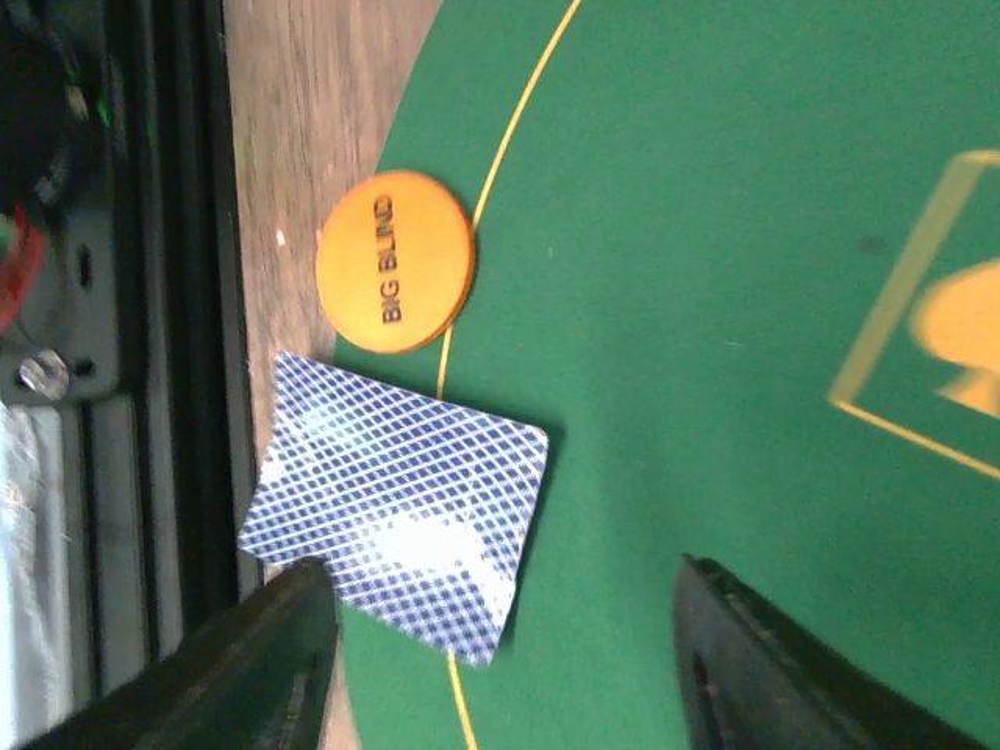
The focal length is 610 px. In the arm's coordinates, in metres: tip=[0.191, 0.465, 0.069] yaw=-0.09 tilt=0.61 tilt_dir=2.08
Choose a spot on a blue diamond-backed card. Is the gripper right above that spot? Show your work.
Blue diamond-backed card: pixel (391, 483)
Spot straight below the gripper: (590, 530)
Error right in the picture ≈ -0.053 m
Error up in the picture ≈ 0.009 m
Picture right, in the arm's axes = (cos(yaw), sin(yaw)) = (cos(-0.09), sin(-0.09)) = (0.996, -0.090)
Picture up, in the arm's axes = (-sin(yaw), cos(yaw)) = (0.090, 0.996)
Move = error right · picture right + error up · picture up = -0.053 · (0.996, -0.090) + 0.009 · (0.090, 0.996) = (-0.052, 0.014) m
New position = tip + move = (0.191, 0.465) + (-0.052, 0.014) = (0.139, 0.479) m
Length of the move = √((-0.052)² + 0.014²) = 0.054 m
Lined up (within 0.02 m)? 0.054 ≥ 0.02, so no
